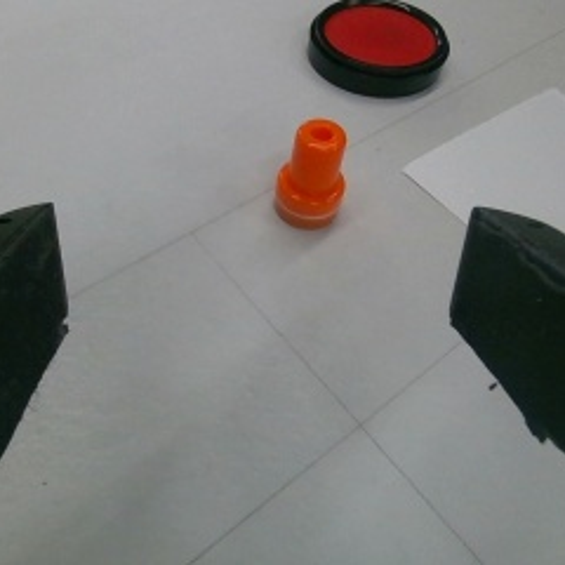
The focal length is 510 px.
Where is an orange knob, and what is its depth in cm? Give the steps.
Location: (311, 180)
Endpoints: (310, 121), (310, 227)
Size in the image = 227 − 121 = 106 px
Physical size ≈ 3.9 cm
Distance from the camera = focal length × physical size ÷ size in the image = 510 × 3.9 ÷ 106 = 18.8 cm
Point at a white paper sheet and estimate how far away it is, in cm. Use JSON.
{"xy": [547, 163], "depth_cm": 22.2}
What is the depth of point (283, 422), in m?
0.155
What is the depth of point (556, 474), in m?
0.149
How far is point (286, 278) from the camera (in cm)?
18.4
